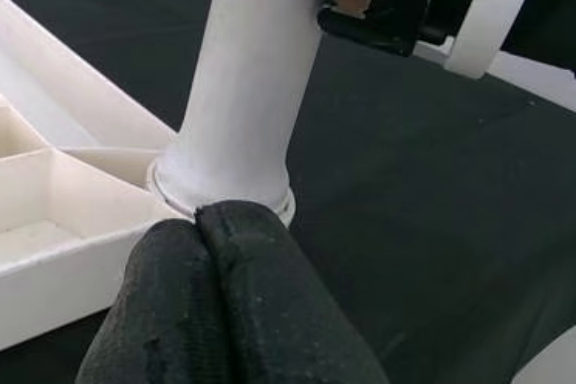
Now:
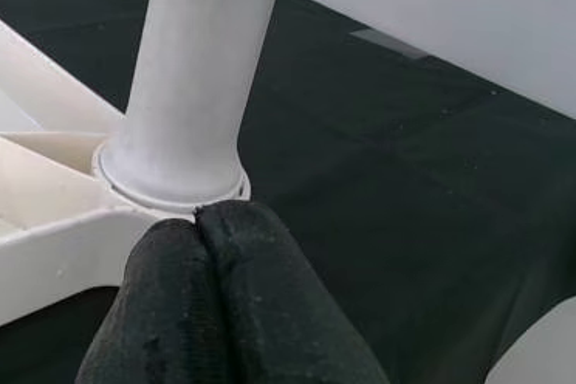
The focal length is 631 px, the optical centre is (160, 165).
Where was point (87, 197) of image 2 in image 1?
[141, 209]
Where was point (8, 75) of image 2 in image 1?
[65, 91]
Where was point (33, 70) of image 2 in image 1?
[88, 88]
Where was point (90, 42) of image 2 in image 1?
[140, 59]
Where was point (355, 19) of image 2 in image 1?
hidden
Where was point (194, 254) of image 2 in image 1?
on the gripper
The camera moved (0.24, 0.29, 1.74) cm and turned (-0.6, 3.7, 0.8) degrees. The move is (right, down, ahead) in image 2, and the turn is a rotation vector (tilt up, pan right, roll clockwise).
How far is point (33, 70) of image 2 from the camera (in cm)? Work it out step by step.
In image 1: (88, 88)
Lens distortion: small
Corrected for the turn = (88, 88) rotated by (0.6, -3.7, -0.8) degrees = (45, 82)
Shift in x = 45 - 33 = 12 px
Pixels from centre = 45 - 160 = -115 px
Depth = (focal length * move right - pixels from centre * move ahead) / shift = (631 * 0.24 - (-115) * 1.74) / 12 = (151.44 - (-200.1)) / 12 = 351.54 / 12 = 29.3 cm
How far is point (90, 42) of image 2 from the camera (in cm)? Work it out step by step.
In image 1: (140, 59)
Lens distortion: small
Corrected for the turn = (140, 59) rotated by (0.6, -3.7, -0.8) degrees = (97, 52)
Shift in y = 52 - 42 = 10 px
Pixels from centre = 52 - 165 = -113 px
Depth = (focal length * move down - pixels from centre * move ahead) / shift = (631 * 0.29 - (-113) * 1.74) / 10 = (182.99 - (-196.62)) / 10 = 379.61 / 10 = 38.0 cm
